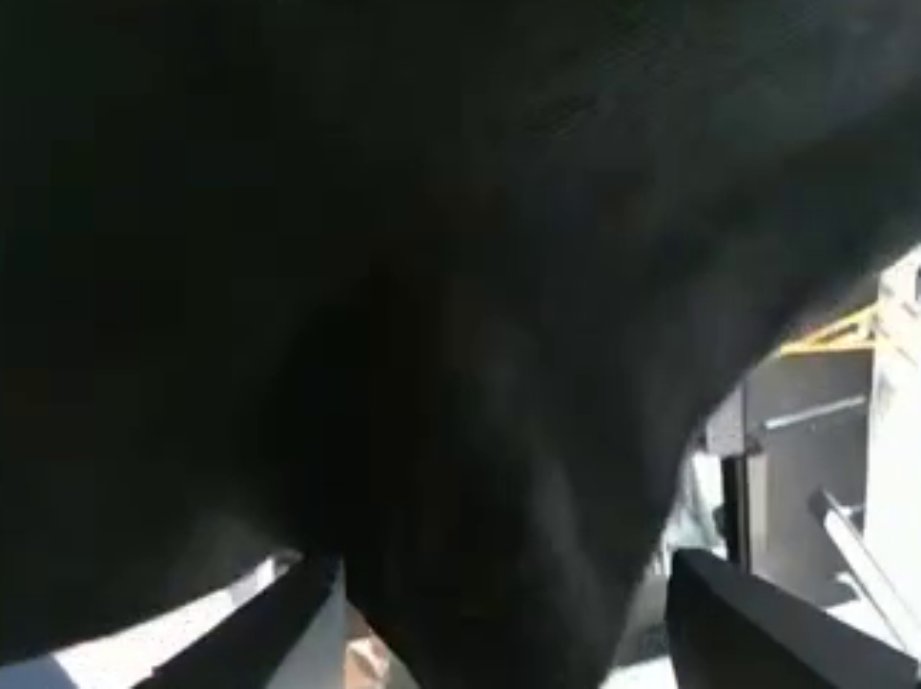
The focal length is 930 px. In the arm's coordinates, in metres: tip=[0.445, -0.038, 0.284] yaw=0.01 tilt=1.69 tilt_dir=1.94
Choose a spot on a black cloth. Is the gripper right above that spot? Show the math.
Black cloth: pixel (175, 253)
Going straight down, the gripper lands at: (521, 583)
Gap right in the image ≈ -0.049 m
Gap up in the image ≈ -0.003 m
Image right, in the arm's axes = (cos(yaw), sin(yaw)) = (cos(0.01), sin(0.01)) = (1.000, 0.010)
Image up, in the arm's axes = (-sin(yaw), cos(yaw)) = (-0.010, 1.000)
Move = gap right × image right + gap up × image up = -0.049 × (1.000, 0.010) + (-0.003) × (-0.010, 1.000) = (-0.049, -0.003) m
Goal = tip + move = (0.445, -0.038) + (-0.049, -0.003) = (0.396, -0.041) m
Distance to move = √((-0.049)² + (-0.003)²) = 0.049 m
Lined up (within 0.02 m)? 0.049 ≥ 0.02, so no
